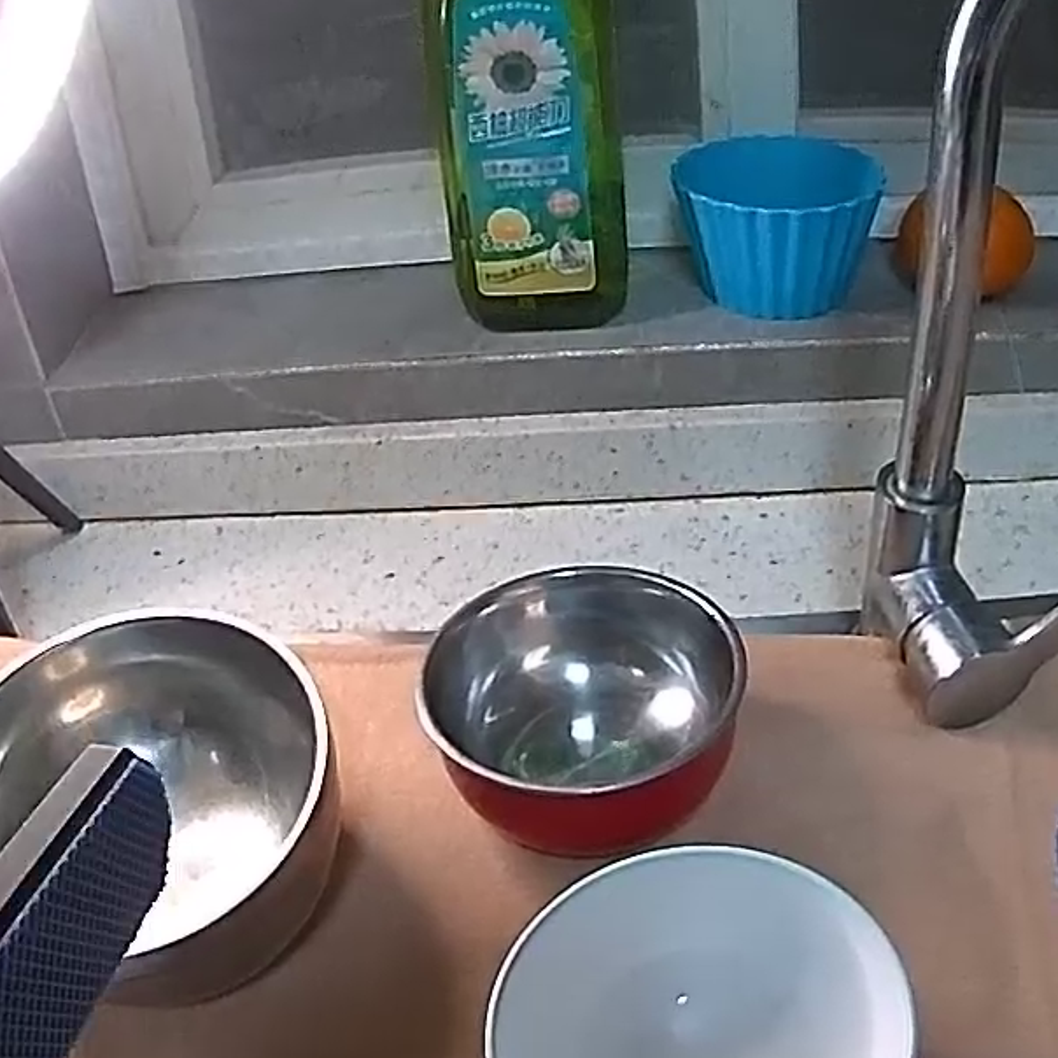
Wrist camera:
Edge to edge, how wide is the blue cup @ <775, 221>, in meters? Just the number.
0.095

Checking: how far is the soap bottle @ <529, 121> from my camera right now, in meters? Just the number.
0.485

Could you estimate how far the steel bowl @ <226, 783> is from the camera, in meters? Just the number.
0.343

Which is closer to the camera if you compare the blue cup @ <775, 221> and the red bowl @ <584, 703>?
red bowl

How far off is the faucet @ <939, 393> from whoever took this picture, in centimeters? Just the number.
37.0

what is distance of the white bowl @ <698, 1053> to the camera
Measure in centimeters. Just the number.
26.8

